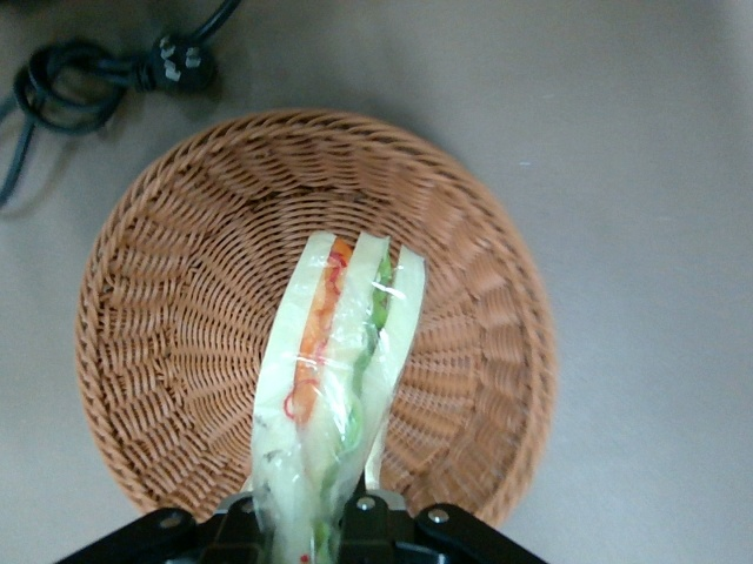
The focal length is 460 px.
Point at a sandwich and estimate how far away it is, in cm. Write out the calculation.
Location: (339, 376)
Edges: (258, 378), (386, 419)
Size in the image = √((386 - 258)² + (419 - 378)²) = 134 px
Actual size ≈ 3.7 cm
Depth = focal length · actual size / size in the image = 460 · 3.7 / 134 = 12.7 cm
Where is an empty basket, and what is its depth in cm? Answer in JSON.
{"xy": [153, 353], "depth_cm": 31.8}
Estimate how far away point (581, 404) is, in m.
0.294
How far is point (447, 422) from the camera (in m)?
0.296
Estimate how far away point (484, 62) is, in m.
0.282
